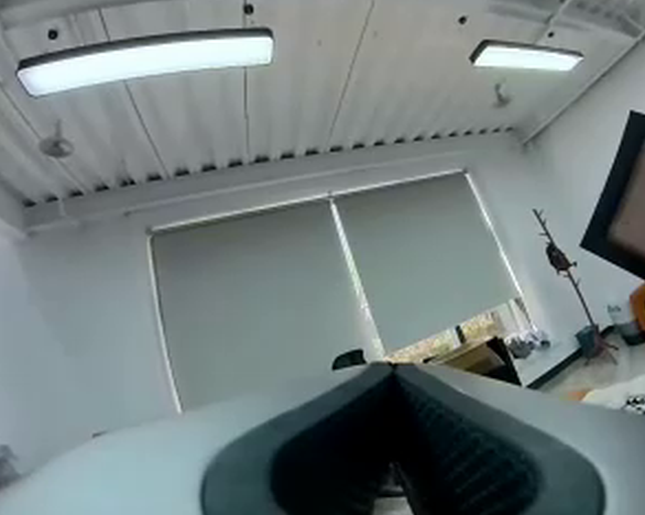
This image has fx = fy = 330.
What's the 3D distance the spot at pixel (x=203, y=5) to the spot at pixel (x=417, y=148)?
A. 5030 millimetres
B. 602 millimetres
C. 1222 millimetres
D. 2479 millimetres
D
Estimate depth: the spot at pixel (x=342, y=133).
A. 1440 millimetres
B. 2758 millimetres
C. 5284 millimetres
B
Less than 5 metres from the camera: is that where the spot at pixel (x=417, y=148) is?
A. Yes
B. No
A
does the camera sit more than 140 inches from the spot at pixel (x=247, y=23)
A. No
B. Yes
A
